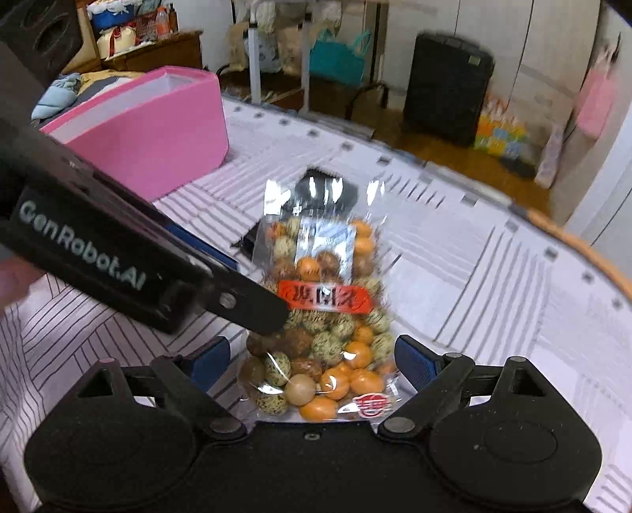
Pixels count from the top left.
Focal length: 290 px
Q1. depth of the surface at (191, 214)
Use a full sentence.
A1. The z-distance from the camera to the surface at (191, 214) is 255 millimeters.

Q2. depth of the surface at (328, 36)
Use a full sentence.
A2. The z-distance from the camera to the surface at (328, 36) is 1182 millimeters.

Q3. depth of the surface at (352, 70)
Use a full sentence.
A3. The z-distance from the camera to the surface at (352, 70) is 1172 millimeters.

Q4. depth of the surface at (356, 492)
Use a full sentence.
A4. The z-distance from the camera to the surface at (356, 492) is 39 millimeters.

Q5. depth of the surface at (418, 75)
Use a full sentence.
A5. The z-distance from the camera to the surface at (418, 75) is 1036 millimeters.

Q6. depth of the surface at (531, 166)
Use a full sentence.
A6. The z-distance from the camera to the surface at (531, 166) is 1144 millimeters.

